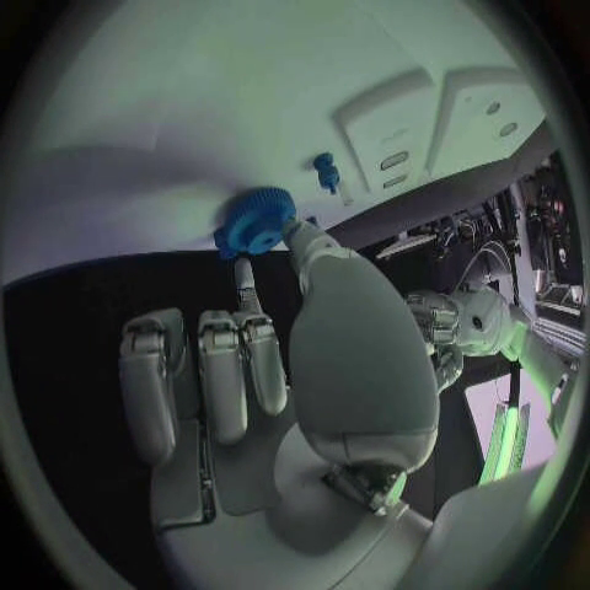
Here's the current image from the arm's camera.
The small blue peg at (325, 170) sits 3.8 in from the camera.
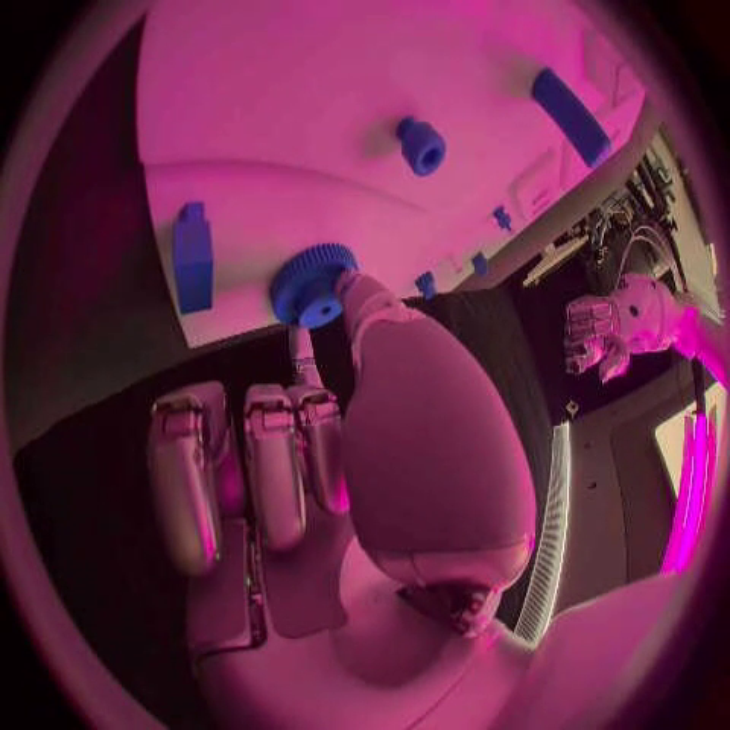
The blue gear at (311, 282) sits 4.4 in from the camera.
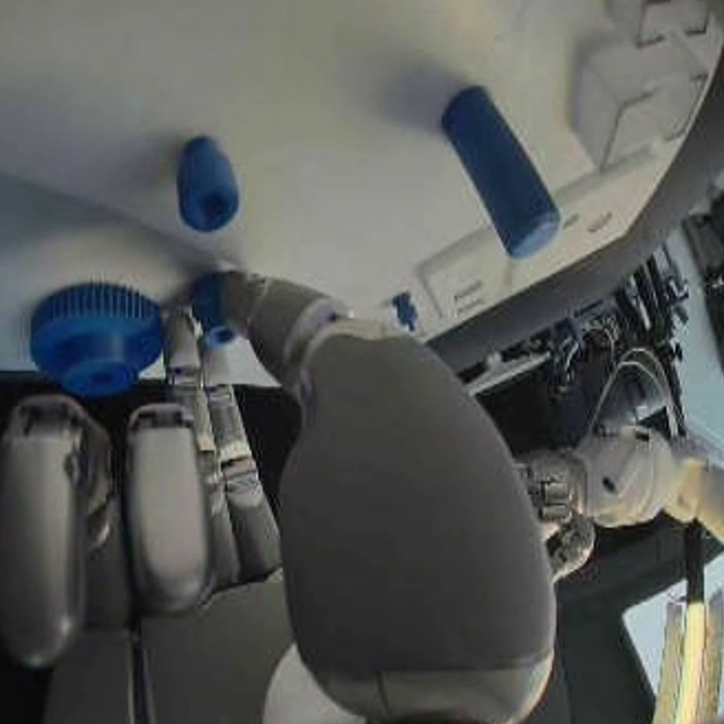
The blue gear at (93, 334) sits 3.2 in from the camera.
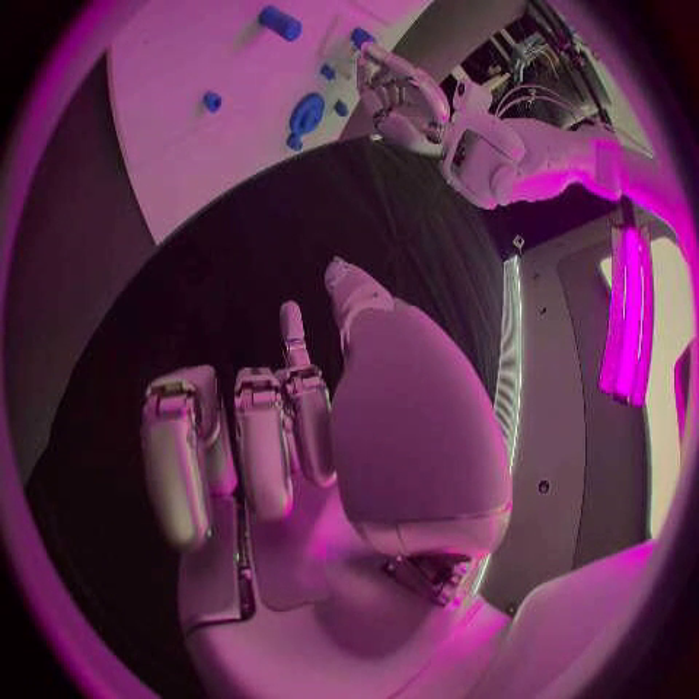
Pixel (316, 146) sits 12.0 in from the camera.
